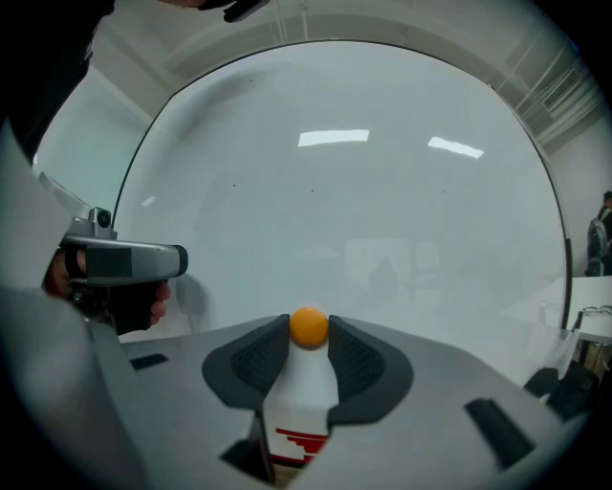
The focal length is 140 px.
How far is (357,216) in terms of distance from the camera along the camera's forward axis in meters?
0.118

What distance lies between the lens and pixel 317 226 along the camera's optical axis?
123 mm

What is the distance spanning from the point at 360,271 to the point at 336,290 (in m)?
0.026

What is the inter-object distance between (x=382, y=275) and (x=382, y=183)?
83mm

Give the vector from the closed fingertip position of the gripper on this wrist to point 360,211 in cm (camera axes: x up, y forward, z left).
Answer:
(8.1, 1.2, -5.2)

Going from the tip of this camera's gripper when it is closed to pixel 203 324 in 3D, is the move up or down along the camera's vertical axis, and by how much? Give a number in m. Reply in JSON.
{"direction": "down", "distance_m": 0.035}

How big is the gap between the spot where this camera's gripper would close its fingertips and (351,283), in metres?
0.048

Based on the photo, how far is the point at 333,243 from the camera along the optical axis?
0.391 ft

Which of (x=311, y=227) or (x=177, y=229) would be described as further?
(x=177, y=229)

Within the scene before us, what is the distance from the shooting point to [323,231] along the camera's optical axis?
0.121 m

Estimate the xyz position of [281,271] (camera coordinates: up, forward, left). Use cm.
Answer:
(-2.3, 12.2, 2.2)

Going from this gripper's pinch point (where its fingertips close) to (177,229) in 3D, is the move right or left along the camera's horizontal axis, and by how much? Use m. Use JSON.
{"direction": "left", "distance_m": 0.160}

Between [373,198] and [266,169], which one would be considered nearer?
[373,198]

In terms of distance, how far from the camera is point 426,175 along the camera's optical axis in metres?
0.114

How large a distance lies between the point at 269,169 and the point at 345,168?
7.9 cm

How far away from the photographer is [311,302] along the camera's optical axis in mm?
114

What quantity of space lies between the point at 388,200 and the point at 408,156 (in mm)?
65

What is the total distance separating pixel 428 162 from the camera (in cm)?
11.6

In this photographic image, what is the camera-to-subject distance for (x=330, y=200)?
0.124 meters

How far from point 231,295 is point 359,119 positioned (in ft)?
0.801

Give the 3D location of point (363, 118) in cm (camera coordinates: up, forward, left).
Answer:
(15.6, 13.8, -7.0)

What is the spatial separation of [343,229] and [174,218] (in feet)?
0.696

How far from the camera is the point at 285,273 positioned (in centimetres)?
12.1

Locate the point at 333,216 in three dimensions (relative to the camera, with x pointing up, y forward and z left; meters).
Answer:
(0.024, 0.121, -0.022)
